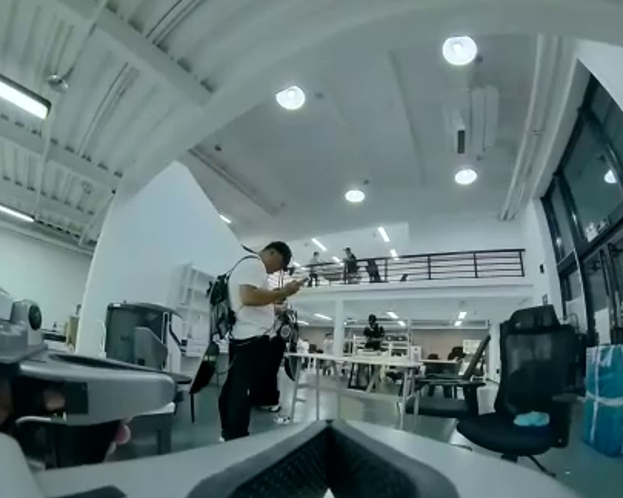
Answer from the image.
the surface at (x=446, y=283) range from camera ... 504.6cm
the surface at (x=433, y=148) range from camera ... 494.8cm
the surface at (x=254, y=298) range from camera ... 140.1cm
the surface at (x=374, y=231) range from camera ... 730.1cm
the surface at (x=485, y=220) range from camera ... 551.2cm
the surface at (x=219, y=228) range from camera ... 444.4cm
